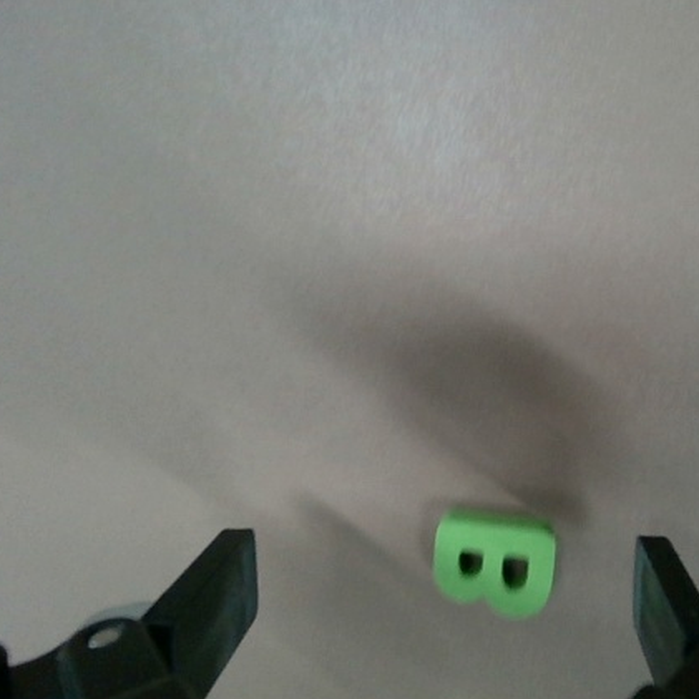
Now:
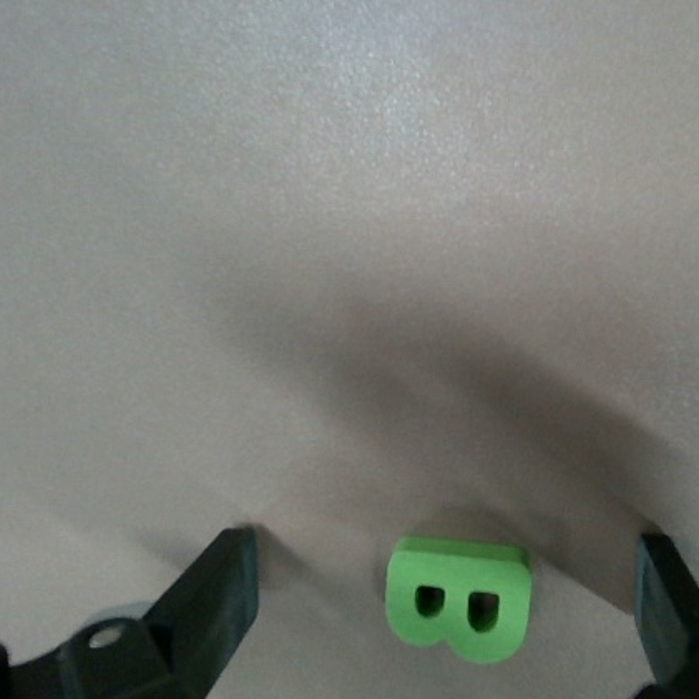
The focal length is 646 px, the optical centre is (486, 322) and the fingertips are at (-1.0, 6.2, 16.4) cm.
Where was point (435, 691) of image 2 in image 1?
[474, 644]
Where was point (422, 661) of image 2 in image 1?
[464, 616]
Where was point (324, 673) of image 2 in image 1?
[380, 624]
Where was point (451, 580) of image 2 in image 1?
[488, 546]
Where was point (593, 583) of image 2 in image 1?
[609, 550]
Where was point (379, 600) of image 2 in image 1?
[427, 564]
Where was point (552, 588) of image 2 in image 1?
[573, 554]
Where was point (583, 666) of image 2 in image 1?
[601, 622]
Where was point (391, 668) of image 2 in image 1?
[437, 619]
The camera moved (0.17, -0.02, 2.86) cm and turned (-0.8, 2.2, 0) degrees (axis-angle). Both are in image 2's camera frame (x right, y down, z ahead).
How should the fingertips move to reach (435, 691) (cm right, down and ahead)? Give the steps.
In image 1: (474, 644)
Lens distortion: small
With the camera's turn undone = (474, 644) rotated by (0.8, -2.2, 0) degrees = (449, 633)
Parallax in y = 633 - 691 = -58 px
Pixels from centre = 633 - 322 = 311 px
Depth = (focal length * move down - pixels from centre * move ahead) / parallax = (646 * (-0.02) - 311 * 2.86) / (-58) = (-12.92 - 889.46) / (-58) = -902.38 / (-58) = 15.6 cm
Right of the camera = (x - centre x) * depth / focal length = (435 - 486) * 15.6 / 646 = -1.2 cm
Down from the camera = (y - centre y) * depth / focal length = (691 - 322) * 15.6 / 646 = 8.9 cm
From the fingertips = (right, down, depth) - fingertips = (-1.2, 8.9, 15.6) - (-1.0, 6.2, 16.4) = (-0.2, 2.7, -0.8) cm
Between the fingers? no
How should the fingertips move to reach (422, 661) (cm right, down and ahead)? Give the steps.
In image 1: (464, 616)
Lens distortion: small
With the camera's turn undone = (464, 616) rotated by (0.8, -2.2, 0) degrees = (439, 606)
Parallax in y = 606 - 661 = -55 px
Pixels from centre = 606 - 322 = 284 px
Depth = (focal length * move down - pixels from centre * move ahead) / parallax = (646 * (-0.02) - 284 * 2.86) / (-55) = (-12.92 - 812.24) / (-55) = -825.16 / (-55) = 15.0 cm
Right of the camera = (x - centre x) * depth / focal length = (422 - 486) * 15.0 / 646 = -1.5 cm
Down from the camera = (y - centre y) * depth / focal length = (661 - 322) * 15.0 / 646 = 7.9 cm
From the fingertips = (right, down, depth) - fingertips = (-1.5, 7.9, 15.0) - (-1.0, 6.2, 16.4) = (-0.5, 1.7, -1.4) cm
Between the fingers? maybe
